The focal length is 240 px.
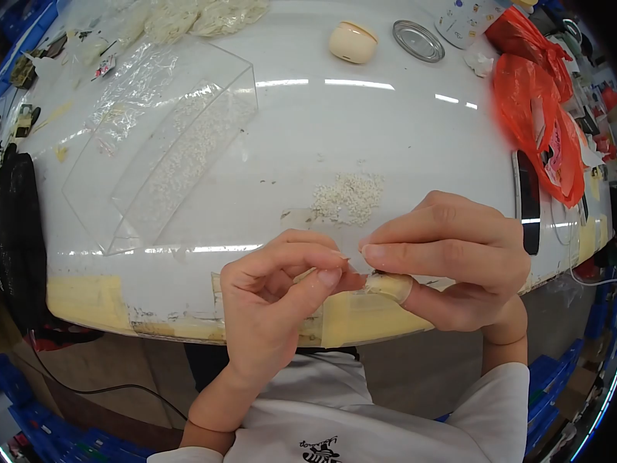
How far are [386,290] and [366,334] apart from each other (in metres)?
0.123

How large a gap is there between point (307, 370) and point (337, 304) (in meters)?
0.189

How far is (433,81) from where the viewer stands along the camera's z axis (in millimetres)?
225

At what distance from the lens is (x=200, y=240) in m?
0.200

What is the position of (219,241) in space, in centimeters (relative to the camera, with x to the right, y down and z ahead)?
(-7.9, 0.9, 20.3)

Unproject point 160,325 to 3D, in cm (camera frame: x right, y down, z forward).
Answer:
(-14.9, 9.8, 19.3)

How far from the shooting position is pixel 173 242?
0.196 m

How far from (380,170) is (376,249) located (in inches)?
5.10

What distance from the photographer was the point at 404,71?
21.9 centimetres

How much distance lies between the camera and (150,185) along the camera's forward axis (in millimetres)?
189

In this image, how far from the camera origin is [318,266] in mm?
124

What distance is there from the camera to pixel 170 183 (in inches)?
7.56

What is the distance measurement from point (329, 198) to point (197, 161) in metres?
0.127

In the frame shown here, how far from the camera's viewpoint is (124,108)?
18.5 cm

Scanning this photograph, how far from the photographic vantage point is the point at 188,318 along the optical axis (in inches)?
7.78

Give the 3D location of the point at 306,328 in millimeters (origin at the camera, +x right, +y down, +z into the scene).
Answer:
(-1, 89, 206)
